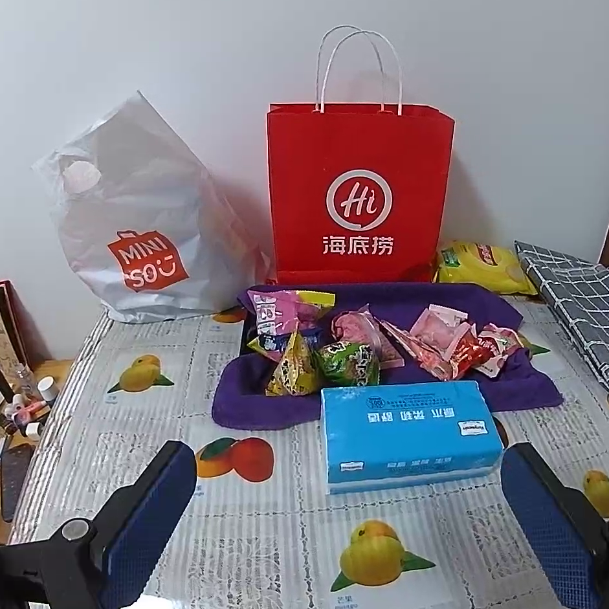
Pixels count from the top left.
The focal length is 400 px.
If the camera pans steadily, which direction, left or right, makes the yellow snack bag at (490, 267) drop out of view soonest? Return JSON.
Answer: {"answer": "left"}
Which direction, left or right, would you tug the yellow snack bag at (490, 267) to get it nearer the middle of the image? Return JSON.
Answer: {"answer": "left"}
